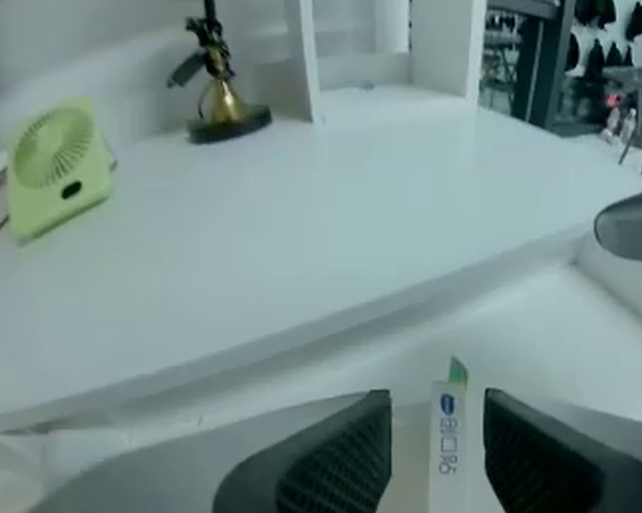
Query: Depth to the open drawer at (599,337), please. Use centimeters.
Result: around 21.1 cm
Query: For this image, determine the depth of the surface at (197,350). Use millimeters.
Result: around 161 mm
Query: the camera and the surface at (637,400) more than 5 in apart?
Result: yes
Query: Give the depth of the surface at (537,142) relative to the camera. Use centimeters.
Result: around 29.7 cm
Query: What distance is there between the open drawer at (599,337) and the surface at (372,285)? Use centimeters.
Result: around 25.3 cm
